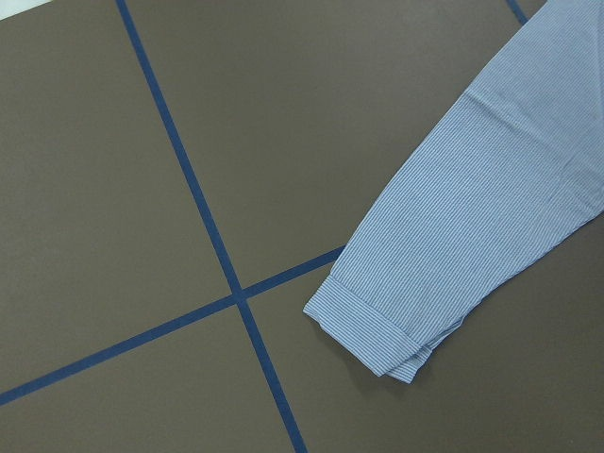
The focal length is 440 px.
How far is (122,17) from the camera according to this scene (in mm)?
468

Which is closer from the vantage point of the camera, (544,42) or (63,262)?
(63,262)

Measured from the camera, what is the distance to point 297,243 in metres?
0.418

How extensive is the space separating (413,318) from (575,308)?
0.501 feet

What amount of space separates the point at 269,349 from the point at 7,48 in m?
0.415

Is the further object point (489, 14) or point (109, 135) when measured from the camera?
point (489, 14)

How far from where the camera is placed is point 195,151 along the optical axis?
0.437m

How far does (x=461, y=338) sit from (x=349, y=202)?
162 mm

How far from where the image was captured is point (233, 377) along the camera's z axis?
39.1cm

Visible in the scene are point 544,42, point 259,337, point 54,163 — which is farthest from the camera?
point 544,42

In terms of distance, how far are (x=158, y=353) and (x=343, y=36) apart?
1.210ft

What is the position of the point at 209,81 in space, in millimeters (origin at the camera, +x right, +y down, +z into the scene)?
(-96, -152, 453)

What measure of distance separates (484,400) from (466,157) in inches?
9.03

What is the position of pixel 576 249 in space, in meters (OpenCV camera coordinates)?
(0.262, 0.020, 0.420)

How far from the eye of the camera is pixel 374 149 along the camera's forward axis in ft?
1.442

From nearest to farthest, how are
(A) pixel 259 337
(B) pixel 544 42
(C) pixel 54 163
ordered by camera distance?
(A) pixel 259 337 → (C) pixel 54 163 → (B) pixel 544 42

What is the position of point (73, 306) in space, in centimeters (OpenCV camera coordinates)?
(-21.1, 7.1, 40.2)

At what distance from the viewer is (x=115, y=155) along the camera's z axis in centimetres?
43.5

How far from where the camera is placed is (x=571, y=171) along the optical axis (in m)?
0.437

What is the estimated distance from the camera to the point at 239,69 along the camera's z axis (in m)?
0.457

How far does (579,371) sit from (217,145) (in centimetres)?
39.9

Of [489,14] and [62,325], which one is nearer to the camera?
[62,325]

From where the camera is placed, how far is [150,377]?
390 mm
